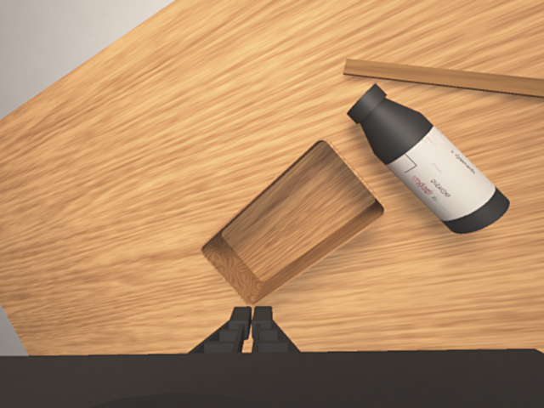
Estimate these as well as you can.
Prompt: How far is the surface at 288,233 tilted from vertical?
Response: 90 degrees

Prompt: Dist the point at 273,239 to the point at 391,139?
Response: 151 mm

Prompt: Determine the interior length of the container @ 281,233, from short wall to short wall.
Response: 159 mm

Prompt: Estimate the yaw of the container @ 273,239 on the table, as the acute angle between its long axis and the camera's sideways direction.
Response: 43 degrees

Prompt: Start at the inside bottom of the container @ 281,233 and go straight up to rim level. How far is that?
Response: 44 mm

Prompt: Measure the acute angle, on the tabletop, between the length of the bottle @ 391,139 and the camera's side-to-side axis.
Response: 43 degrees

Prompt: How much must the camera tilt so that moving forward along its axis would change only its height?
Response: 20 degrees

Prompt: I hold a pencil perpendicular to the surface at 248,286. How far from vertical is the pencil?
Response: 90 degrees

